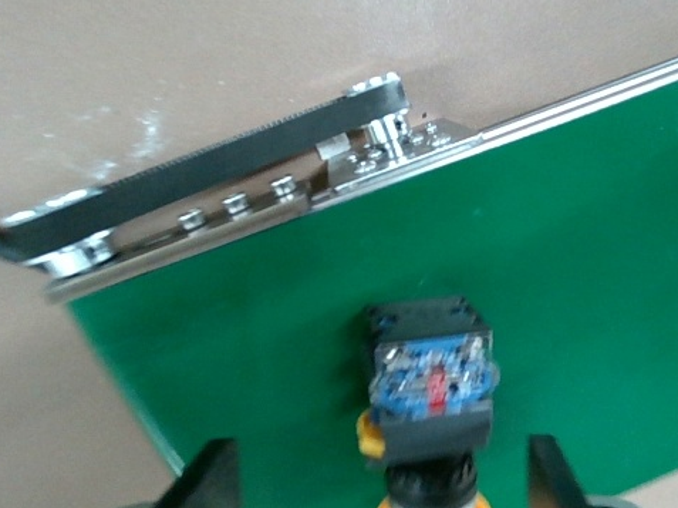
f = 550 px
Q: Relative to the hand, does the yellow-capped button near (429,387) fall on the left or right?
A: right
